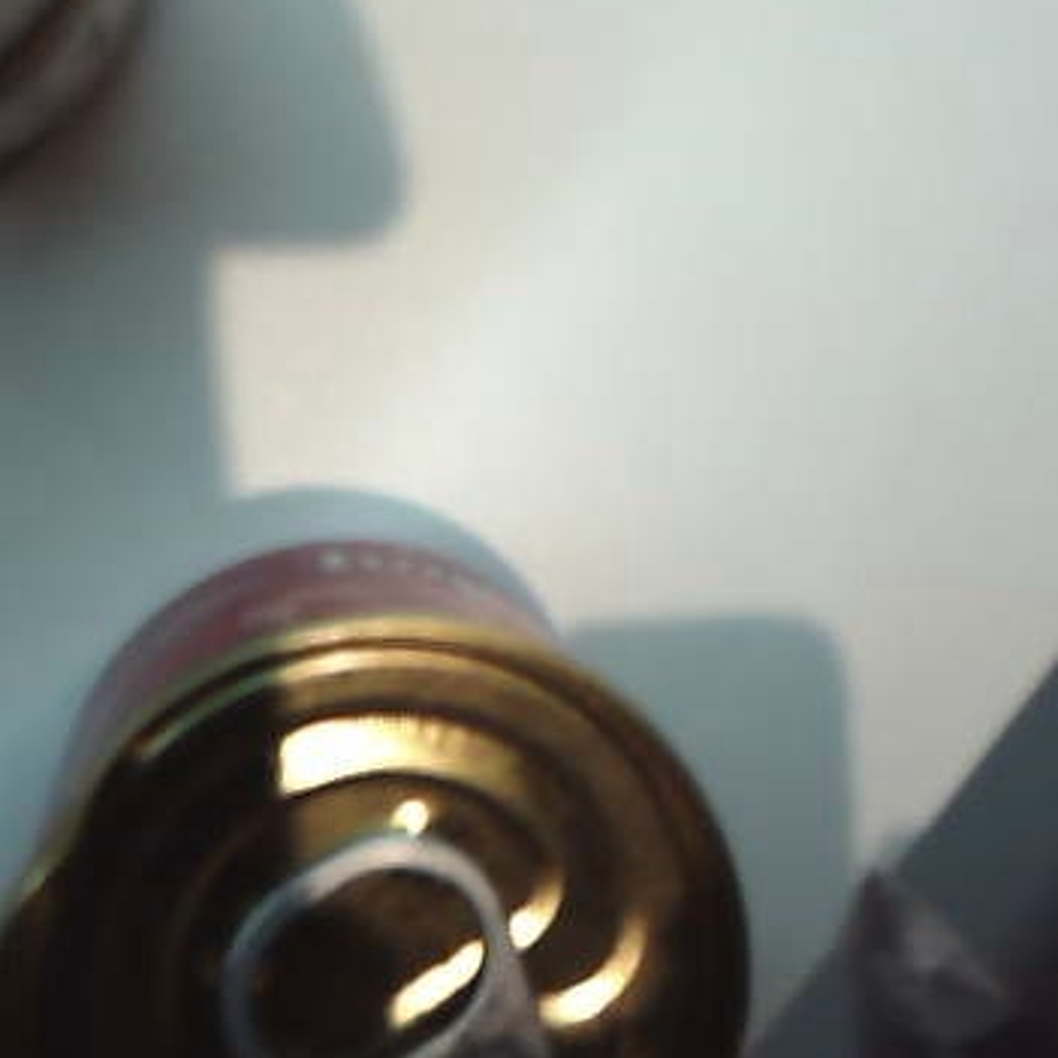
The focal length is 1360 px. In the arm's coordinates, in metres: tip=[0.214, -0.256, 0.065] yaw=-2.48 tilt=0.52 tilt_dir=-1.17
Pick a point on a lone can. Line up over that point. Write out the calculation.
Lone can: at (372, 869)
Going straight down, the gripper lands at: (321, 915)
Offset right in the image ≈ 0.002 m
Offset up in the image ≈ 0.003 m
Image right, in the arm's axes = (cos(yaw), sin(yaw)) = (cos(-2.48), sin(-2.48)) = (-0.789, -0.614)
Image up, in the arm's axes = (-sin(yaw), cos(yaw)) = (0.614, -0.789)
Move = offset right * image right + offset up * image up = 0.002 * (-0.789, -0.614) + 0.003 * (0.614, -0.789) = (0.000, -0.004) m
Target = tip + move = (0.214, -0.256) + (0.000, -0.004) = (0.214, -0.260) m
Distance to move = sqrt(0.000^2 + (-0.004)^2) = 0.004 m
Already lined up (within 0.02 m)? 0.004 < 0.02, so yes
